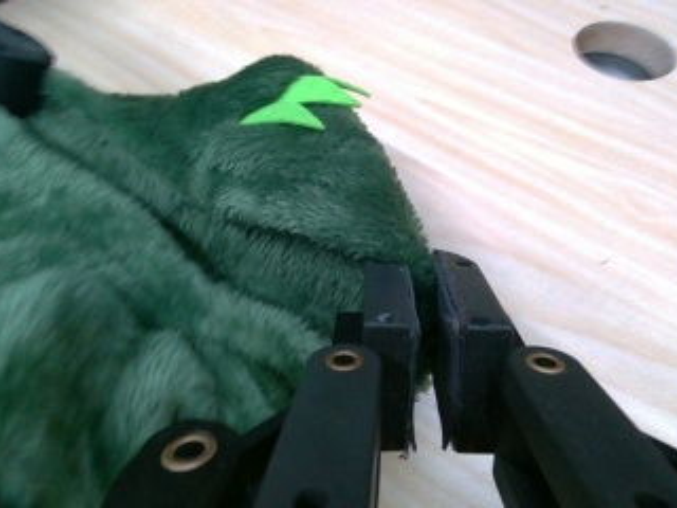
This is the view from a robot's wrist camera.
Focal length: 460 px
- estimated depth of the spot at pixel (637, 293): 6.0in
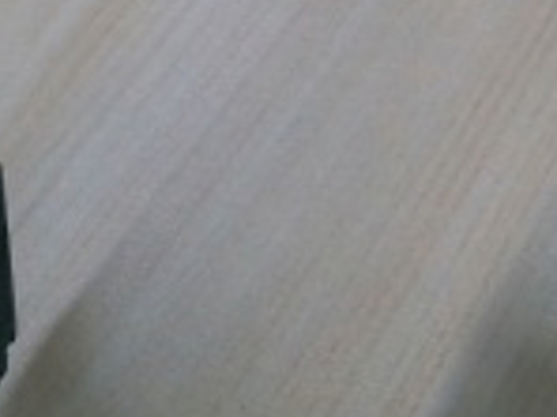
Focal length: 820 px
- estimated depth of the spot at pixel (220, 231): 4.7in
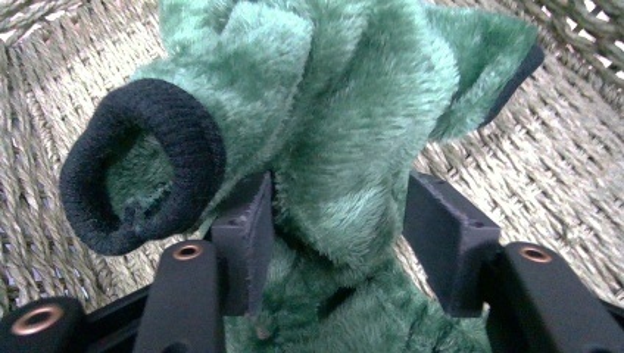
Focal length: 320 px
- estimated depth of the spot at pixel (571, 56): 6.1in
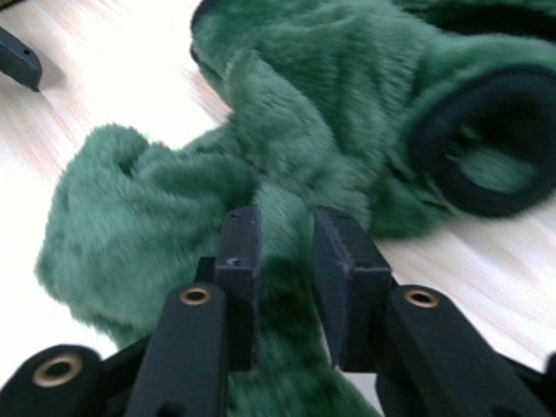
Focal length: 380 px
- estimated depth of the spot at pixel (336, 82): 5.4in
